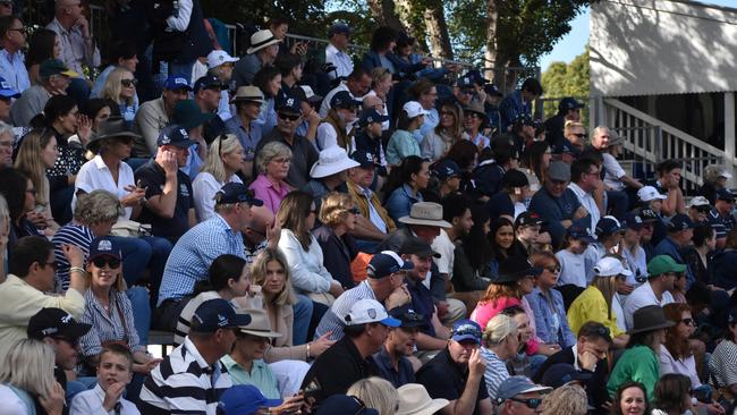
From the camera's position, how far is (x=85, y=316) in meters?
9.73

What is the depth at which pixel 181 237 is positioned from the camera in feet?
36.7

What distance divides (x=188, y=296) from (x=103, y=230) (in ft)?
2.60

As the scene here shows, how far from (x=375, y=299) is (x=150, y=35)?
18.8 feet

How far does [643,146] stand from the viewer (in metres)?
25.6

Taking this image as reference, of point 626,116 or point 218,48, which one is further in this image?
point 626,116

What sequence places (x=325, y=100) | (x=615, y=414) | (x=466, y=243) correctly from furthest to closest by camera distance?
1. (x=325, y=100)
2. (x=466, y=243)
3. (x=615, y=414)

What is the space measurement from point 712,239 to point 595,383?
6.77m

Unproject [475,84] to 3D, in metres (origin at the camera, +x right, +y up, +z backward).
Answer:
(1.37, 1.57, -20.92)

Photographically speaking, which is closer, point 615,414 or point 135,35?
point 615,414

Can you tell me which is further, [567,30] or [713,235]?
[567,30]

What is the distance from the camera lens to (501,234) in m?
15.0

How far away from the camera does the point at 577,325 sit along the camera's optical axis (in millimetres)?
14438

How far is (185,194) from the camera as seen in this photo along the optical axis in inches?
483

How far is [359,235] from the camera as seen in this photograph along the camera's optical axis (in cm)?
1412

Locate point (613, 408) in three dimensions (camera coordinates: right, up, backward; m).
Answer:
(1.82, -1.49, -12.12)

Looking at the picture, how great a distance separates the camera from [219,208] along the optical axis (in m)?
11.4

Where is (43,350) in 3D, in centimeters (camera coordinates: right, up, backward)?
(-164, -72, -825)

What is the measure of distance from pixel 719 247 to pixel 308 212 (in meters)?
8.67

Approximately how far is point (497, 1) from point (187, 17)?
37.8 ft

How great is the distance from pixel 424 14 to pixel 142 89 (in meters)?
11.8

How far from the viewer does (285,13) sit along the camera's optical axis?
826 inches

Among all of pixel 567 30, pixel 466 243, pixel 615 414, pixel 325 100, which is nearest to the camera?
pixel 615 414
